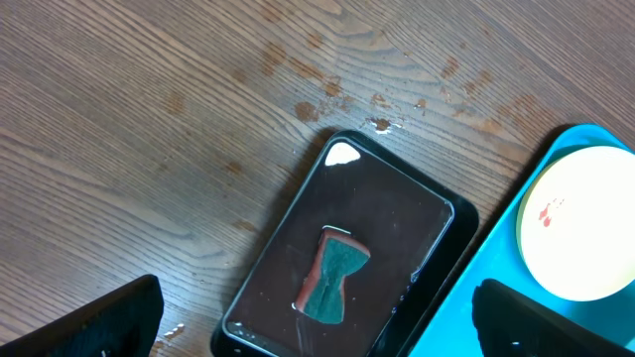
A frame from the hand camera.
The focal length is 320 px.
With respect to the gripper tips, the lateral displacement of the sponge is 0.026 m right.
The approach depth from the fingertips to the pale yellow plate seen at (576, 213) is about 0.263 m.
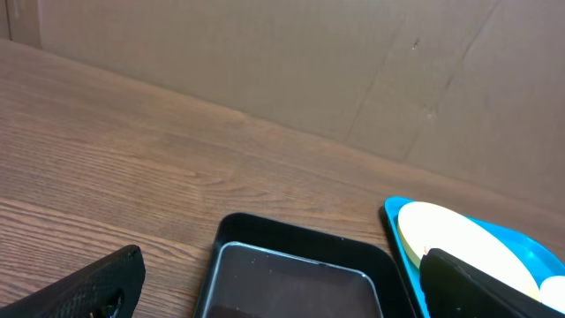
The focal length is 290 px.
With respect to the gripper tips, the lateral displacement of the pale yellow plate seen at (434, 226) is 0.236 m right.
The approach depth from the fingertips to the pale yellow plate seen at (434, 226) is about 0.284 m.
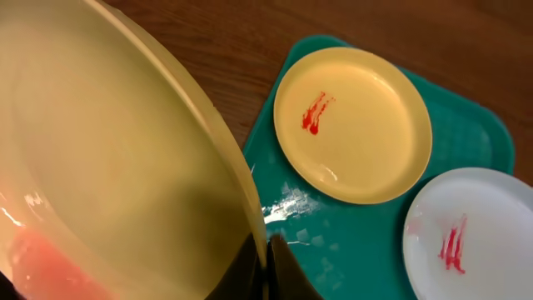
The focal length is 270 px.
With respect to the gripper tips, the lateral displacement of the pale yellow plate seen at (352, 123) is 0.103 m right.
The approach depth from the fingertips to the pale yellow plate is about 0.233 m.
